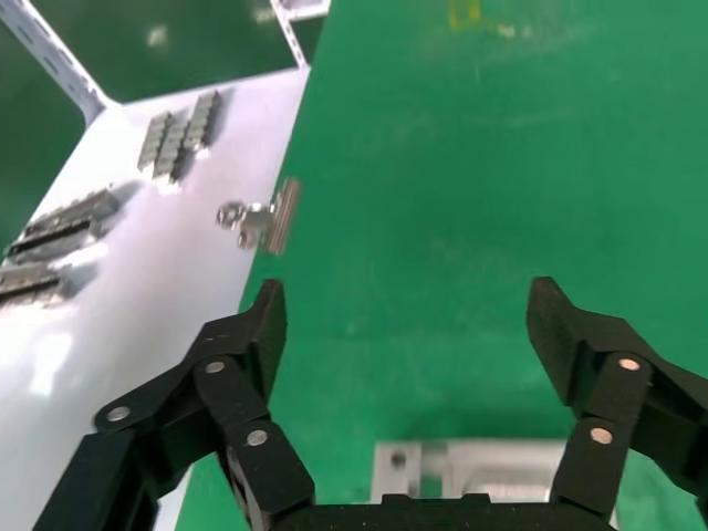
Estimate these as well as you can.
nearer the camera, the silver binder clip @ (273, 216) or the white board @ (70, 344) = the silver binder clip
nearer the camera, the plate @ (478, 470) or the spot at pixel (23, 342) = the plate @ (478, 470)
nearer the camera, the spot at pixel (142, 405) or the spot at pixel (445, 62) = the spot at pixel (142, 405)
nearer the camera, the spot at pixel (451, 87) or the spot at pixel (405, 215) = the spot at pixel (405, 215)
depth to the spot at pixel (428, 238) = 35.0cm
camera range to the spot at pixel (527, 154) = 36.4cm
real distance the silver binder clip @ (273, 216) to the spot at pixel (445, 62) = 21.7cm
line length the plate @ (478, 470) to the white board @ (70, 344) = 45.6cm
